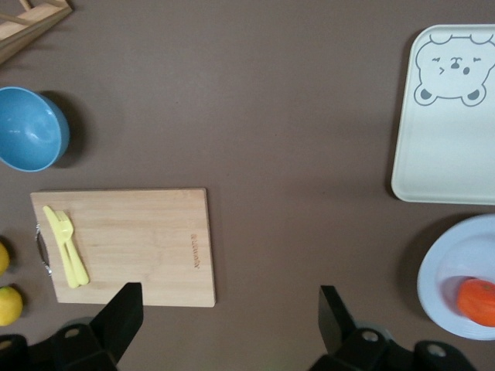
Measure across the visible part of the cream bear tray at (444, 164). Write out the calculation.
Actual size ≈ 27.1 cm
Edge pixels: (443, 25), (443, 202)
Apparent size = 202 - 25 = 177 px
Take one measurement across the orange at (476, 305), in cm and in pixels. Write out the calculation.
Actual size ≈ 6.9 cm
Edge pixels: (476, 279), (476, 321)
Apparent size = 321 - 279 = 42 px
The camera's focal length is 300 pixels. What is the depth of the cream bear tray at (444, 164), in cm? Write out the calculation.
Depth = focal length × actual size / apparent size = 300 × 27.1 / 177 = 45.9 cm
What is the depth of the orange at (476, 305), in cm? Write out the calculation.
Depth = focal length × actual size / apparent size = 300 × 6.9 / 42 = 49.3 cm
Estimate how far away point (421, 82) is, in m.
0.454
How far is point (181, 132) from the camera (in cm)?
51.1
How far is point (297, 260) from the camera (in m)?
0.555
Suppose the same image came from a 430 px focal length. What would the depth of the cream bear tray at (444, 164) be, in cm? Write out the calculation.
Depth = focal length × actual size / apparent size = 430 × 27.1 / 177 = 65.8 cm
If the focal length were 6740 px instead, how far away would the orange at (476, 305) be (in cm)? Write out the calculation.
Depth = focal length × actual size / apparent size = 6740 × 6.9 / 42 = 1107.3 cm
